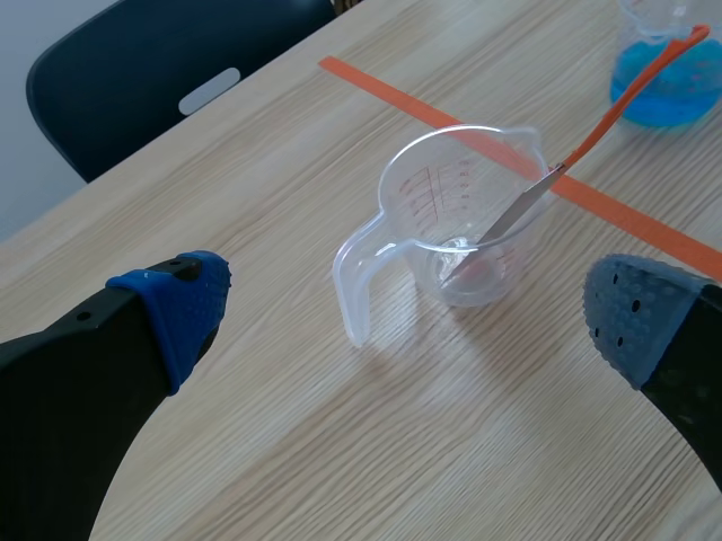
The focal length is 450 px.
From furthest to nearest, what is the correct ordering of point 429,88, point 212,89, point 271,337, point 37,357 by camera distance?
1. point 212,89
2. point 429,88
3. point 271,337
4. point 37,357

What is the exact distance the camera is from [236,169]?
0.45 metres

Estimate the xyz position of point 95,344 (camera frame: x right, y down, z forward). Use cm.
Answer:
(-4.4, 1.1, 7.2)

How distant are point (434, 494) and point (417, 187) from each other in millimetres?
187

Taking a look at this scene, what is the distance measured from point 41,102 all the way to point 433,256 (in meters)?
0.55

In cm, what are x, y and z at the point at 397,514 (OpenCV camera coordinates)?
(1.8, 13.1, 24.4)

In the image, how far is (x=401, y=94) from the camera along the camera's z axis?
447 millimetres

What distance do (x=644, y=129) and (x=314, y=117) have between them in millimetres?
302

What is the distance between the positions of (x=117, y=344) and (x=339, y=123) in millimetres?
407

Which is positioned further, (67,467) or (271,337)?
(271,337)

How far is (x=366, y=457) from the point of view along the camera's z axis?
26.5cm

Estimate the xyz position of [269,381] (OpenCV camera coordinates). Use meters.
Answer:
(-0.067, 0.072, 0.308)

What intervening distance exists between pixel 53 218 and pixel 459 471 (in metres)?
0.49

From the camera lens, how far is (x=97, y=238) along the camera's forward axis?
0.44 m

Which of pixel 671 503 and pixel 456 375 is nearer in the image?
pixel 671 503

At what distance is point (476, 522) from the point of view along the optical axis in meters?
0.23

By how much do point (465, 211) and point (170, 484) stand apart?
0.904 ft

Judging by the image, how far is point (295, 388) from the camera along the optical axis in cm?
30.1

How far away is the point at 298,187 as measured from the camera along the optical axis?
0.41m

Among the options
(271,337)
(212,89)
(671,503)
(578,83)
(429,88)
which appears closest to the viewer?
(671,503)

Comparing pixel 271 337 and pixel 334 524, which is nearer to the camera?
pixel 334 524

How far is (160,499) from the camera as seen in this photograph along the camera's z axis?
0.920ft

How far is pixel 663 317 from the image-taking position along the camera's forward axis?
8.3 centimetres
